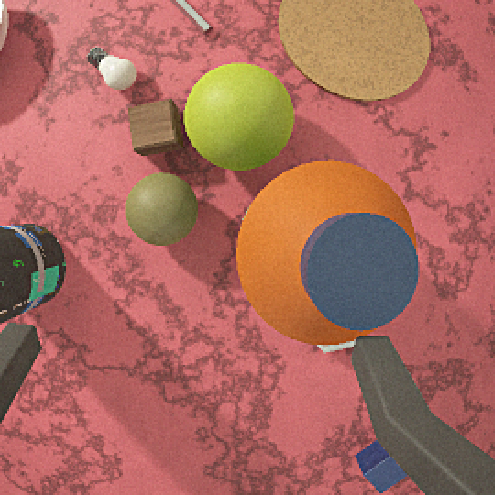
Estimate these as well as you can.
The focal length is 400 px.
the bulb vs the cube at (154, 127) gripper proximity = cube
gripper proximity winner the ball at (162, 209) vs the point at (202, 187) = ball at (162, 209)
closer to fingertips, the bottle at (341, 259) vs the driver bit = bottle
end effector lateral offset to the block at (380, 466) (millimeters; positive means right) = +106
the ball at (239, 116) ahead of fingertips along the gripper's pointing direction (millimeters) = 101
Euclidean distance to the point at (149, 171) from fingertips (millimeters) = 154
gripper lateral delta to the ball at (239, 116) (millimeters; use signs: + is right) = +14
